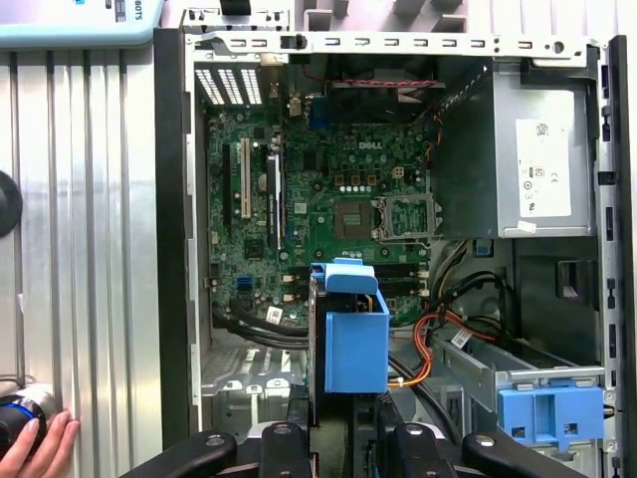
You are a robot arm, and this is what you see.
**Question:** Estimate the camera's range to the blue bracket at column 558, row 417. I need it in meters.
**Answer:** 0.298 m, roughly.

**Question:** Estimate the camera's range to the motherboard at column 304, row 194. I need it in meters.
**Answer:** 0.440 m, roughly.

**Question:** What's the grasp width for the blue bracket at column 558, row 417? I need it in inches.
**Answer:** My estimate is 1.7 in.

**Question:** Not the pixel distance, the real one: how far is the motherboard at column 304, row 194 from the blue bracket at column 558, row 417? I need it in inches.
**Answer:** Close to 12.2 in.

